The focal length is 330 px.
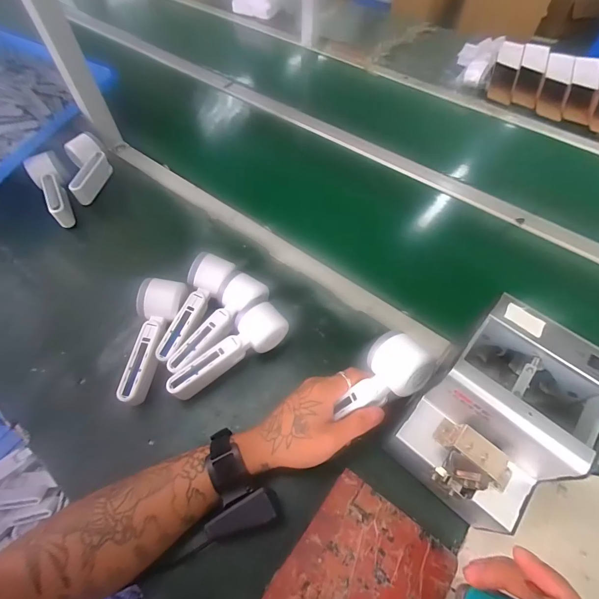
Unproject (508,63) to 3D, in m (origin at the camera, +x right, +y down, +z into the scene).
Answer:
(0.527, -0.595, 0.830)

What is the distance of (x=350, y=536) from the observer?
12.51 inches

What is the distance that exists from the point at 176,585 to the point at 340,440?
0.707 ft

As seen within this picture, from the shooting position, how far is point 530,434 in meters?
0.276

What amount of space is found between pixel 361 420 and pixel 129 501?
0.236 m

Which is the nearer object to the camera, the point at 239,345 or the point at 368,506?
the point at 368,506

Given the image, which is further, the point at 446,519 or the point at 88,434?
the point at 88,434

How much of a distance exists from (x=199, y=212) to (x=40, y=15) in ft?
1.224

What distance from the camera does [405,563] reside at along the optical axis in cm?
30.7

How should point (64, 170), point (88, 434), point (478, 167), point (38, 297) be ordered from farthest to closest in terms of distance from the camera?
point (478, 167)
point (64, 170)
point (38, 297)
point (88, 434)

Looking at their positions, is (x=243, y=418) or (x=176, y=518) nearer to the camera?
(x=176, y=518)

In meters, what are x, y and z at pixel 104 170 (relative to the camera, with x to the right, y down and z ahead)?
(-0.356, -0.236, 0.600)

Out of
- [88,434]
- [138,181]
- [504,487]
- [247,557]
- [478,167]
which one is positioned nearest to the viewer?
[504,487]

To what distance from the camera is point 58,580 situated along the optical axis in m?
0.273

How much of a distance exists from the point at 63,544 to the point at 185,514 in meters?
0.100

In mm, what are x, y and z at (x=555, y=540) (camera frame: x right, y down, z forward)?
(272, 256, 350)

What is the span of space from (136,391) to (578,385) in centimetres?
46.7

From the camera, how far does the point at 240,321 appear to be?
17.08 inches

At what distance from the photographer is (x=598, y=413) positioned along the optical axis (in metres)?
0.283

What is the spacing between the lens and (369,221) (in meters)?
0.922

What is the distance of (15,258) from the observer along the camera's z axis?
50.0 cm

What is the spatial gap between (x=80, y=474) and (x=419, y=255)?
82.4 cm

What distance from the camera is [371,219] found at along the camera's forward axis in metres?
0.919
